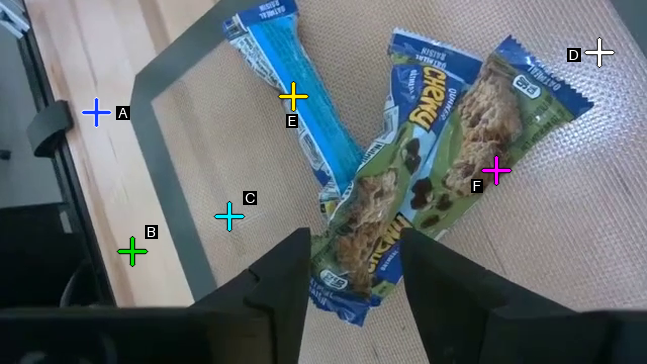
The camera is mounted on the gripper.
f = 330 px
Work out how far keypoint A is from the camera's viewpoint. 0.265 meters
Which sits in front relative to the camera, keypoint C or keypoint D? keypoint D
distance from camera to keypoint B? 0.253 meters
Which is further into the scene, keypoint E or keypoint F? keypoint E
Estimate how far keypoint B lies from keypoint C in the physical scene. 0.102 meters
